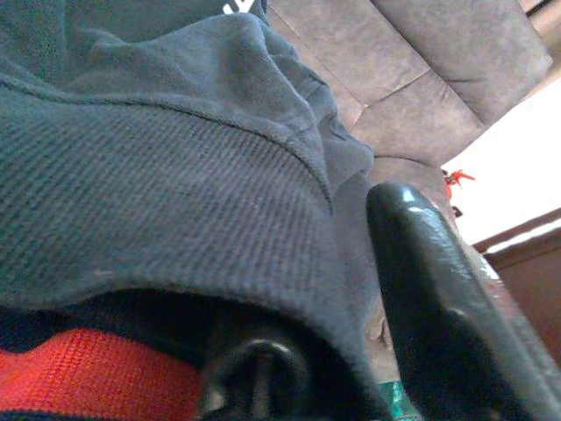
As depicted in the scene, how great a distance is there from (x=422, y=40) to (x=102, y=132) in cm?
94.2

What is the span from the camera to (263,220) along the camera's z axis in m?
0.06

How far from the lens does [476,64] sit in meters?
0.87

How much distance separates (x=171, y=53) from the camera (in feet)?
0.36

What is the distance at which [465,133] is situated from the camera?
949 millimetres

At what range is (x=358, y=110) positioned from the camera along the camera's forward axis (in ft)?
2.91

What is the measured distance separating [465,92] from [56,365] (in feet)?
3.39

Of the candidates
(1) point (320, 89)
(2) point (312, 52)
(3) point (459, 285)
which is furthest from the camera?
(2) point (312, 52)

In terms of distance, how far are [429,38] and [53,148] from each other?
954 millimetres

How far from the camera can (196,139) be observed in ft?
0.24

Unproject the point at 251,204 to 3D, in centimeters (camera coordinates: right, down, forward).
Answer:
(-0.5, 0.0, 6.2)

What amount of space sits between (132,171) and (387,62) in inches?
35.41

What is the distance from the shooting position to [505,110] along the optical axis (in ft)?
3.09

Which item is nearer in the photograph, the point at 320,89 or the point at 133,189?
the point at 133,189

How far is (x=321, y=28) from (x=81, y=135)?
0.84 m

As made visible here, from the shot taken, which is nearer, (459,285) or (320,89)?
(459,285)

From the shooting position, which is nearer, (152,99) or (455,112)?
(152,99)

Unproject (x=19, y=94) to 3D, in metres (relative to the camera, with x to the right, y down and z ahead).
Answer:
(-0.054, -0.023, 0.073)

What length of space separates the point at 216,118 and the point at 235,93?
0.04 m

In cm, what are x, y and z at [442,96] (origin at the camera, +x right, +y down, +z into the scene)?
(41.0, -27.3, 90.1)

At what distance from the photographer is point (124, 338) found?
0.07 m

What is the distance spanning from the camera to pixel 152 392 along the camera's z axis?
0.214 feet

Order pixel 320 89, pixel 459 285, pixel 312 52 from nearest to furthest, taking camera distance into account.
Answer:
1. pixel 459 285
2. pixel 320 89
3. pixel 312 52
